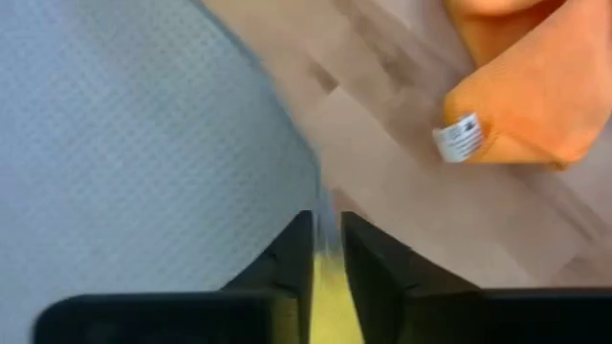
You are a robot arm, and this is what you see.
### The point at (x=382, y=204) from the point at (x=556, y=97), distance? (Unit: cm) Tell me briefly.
The real-world distance between the point at (x=382, y=204) and the point at (x=556, y=97) is approximately 10.2 centimetres.

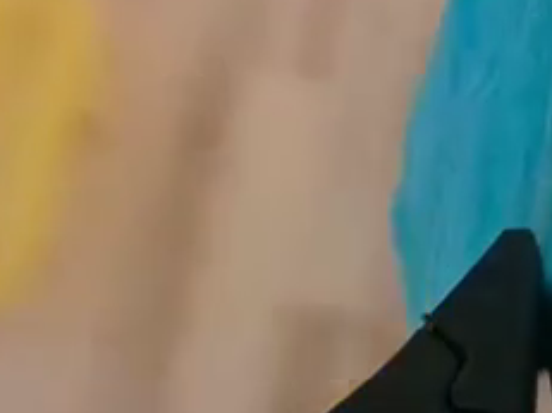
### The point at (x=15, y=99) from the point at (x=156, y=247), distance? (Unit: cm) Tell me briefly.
The real-world distance between the point at (x=15, y=99) and the point at (x=156, y=247) is approximately 11.5 centimetres.

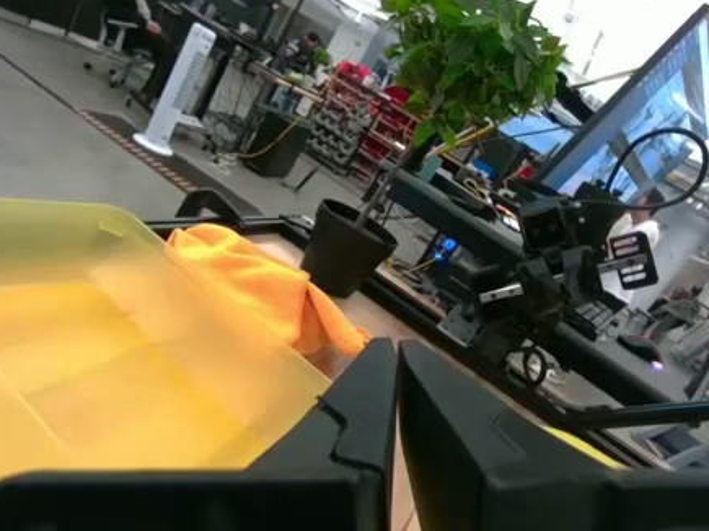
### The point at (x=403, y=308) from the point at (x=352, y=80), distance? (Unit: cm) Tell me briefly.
The real-world distance between the point at (x=403, y=308) and the point at (x=352, y=80) is approximately 348.2 centimetres.

